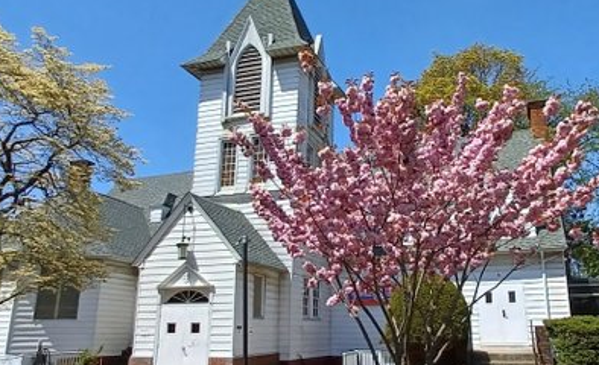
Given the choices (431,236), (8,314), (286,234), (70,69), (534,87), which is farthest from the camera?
(534,87)

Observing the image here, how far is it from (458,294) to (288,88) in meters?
12.1

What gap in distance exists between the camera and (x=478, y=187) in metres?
7.03

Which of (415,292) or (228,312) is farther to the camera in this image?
(228,312)

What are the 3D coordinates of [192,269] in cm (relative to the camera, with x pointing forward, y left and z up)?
(1510, 304, -249)

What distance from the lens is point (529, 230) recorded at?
784 cm

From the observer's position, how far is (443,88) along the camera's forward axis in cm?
2738

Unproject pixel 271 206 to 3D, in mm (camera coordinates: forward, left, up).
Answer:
(7991, 421, -355)

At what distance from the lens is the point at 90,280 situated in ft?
50.5

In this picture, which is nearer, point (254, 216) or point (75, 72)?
point (75, 72)

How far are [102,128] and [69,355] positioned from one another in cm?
745

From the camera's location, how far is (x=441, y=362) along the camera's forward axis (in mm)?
15401

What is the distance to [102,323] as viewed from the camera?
17556mm

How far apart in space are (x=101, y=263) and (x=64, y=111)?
478 cm

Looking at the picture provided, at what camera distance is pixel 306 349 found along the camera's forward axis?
1708 cm

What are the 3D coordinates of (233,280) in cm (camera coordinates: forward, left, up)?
(1461, 182, -271)

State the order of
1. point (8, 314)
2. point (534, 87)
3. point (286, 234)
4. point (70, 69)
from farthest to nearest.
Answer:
point (534, 87) → point (8, 314) → point (70, 69) → point (286, 234)

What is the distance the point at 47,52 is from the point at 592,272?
925 inches

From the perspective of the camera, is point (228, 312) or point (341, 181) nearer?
point (341, 181)

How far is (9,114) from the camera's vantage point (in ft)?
41.0

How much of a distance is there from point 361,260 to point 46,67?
9.52 meters

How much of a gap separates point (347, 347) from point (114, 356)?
25.8 ft

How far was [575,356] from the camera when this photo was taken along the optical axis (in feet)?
43.6
